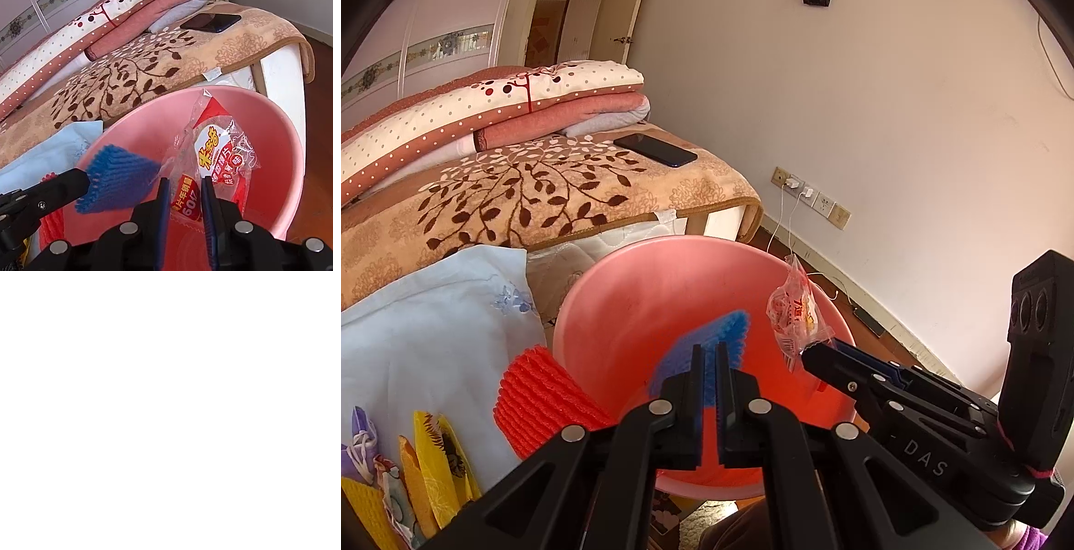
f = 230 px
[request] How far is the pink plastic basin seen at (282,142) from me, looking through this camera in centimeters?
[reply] 16.1 cm
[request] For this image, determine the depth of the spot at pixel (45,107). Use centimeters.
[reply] 52.5 cm
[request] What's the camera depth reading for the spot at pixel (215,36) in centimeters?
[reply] 40.0 cm
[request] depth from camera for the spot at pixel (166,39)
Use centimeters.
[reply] 49.1 cm
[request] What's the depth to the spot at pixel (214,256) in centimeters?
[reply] 7.0 cm
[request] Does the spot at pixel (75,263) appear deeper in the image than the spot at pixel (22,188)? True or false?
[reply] false
